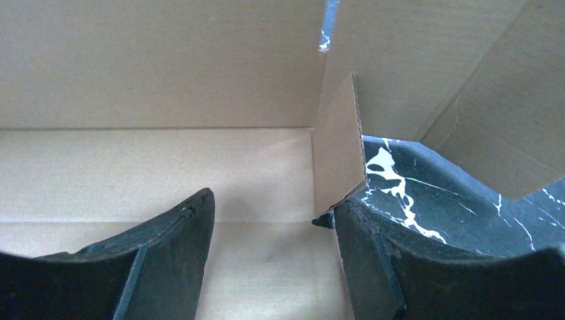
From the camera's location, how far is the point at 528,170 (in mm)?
143

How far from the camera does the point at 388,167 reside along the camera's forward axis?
0.173 m

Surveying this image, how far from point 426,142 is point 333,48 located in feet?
0.306

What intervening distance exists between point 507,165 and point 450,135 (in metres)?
0.031

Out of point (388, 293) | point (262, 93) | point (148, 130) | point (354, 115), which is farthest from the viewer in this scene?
point (148, 130)

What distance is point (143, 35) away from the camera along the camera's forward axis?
0.400ft

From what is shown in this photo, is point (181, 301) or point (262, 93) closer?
point (181, 301)

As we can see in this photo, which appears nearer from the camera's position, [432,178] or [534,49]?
[534,49]

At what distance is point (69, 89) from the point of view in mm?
151

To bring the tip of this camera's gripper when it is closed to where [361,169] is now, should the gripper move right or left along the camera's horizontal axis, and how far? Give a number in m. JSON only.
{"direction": "right", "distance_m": 0.037}

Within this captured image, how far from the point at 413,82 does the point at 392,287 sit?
4.10 inches

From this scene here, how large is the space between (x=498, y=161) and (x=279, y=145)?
0.394ft

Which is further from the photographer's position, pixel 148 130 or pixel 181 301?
pixel 148 130

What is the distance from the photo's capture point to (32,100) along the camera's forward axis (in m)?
0.159

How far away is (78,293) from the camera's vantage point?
51 mm

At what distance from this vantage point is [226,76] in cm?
14.3

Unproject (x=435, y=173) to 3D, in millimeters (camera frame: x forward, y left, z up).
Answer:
(172, -95, -7)

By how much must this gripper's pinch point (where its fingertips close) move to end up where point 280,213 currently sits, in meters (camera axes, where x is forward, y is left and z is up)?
(0.010, -0.004, -0.010)

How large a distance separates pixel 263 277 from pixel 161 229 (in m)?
0.071

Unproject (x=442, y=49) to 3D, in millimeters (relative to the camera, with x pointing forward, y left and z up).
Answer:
(122, -71, 48)

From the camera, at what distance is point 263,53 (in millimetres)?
131

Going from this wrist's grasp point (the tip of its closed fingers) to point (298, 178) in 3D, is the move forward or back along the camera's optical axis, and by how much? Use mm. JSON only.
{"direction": "forward", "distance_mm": 20}

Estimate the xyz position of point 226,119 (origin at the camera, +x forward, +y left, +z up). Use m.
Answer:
(0.175, 0.031, 0.026)

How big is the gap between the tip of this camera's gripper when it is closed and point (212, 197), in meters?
0.031

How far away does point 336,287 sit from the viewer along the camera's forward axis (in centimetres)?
14.3

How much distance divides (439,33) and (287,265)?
125 mm

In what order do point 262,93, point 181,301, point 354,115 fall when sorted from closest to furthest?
point 181,301
point 354,115
point 262,93
